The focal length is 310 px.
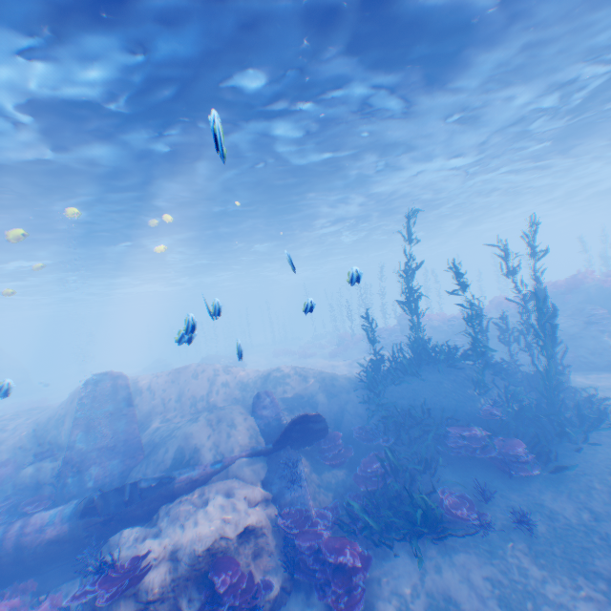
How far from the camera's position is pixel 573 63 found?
11.3 metres

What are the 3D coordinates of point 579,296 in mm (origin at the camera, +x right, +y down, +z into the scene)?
(16409, -544, 18328)

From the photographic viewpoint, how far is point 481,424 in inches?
419

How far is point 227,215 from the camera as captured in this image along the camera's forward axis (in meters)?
21.7

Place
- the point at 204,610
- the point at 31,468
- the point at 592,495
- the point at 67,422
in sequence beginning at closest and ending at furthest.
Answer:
the point at 204,610 → the point at 592,495 → the point at 31,468 → the point at 67,422

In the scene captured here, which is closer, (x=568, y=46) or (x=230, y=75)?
(x=230, y=75)

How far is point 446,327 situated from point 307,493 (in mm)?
17999

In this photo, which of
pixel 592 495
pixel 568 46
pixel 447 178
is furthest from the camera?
pixel 447 178

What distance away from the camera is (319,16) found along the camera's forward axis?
7809mm

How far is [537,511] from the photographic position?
7727 millimetres

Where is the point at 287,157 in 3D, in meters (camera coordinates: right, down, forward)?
(-0.85, -7.19, 14.79)

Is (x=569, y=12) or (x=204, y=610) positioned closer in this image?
(x=204, y=610)

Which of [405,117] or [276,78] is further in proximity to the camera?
[405,117]

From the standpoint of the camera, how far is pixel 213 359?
30.8 metres

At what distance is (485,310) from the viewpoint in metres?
23.0

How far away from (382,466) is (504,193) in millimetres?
29089

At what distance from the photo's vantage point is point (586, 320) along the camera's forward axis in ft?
55.2

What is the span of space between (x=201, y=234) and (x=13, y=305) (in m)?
41.1

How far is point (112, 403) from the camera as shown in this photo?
12836 millimetres

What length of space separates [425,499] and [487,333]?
50.8ft

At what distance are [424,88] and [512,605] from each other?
49.4ft

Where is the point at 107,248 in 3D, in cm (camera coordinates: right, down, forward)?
(-1619, -464, 2497)

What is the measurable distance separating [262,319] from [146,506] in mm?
48000
